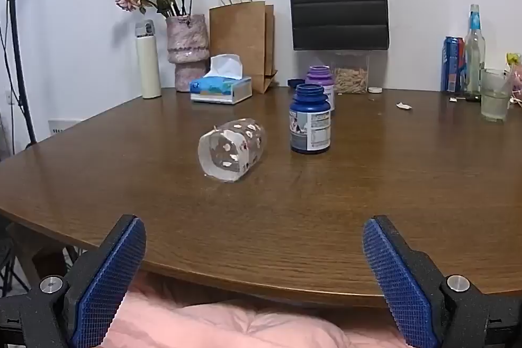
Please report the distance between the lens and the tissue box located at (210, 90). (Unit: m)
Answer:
Looks like 0.800 metres.
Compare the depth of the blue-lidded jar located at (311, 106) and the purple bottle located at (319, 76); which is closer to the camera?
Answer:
The blue-lidded jar, I think.
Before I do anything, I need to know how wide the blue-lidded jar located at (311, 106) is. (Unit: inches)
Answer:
2.3 inches, roughly.
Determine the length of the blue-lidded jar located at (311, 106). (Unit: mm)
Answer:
It's 102 millimetres long.
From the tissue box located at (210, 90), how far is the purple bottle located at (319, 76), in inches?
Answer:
The distance is about 11.3 inches.
